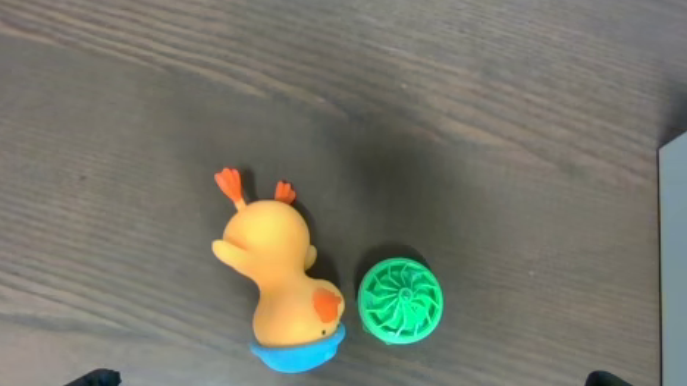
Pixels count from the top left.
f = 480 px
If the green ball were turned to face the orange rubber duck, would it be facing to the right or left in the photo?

left

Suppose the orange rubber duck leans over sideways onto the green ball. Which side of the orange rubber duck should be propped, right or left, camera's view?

right

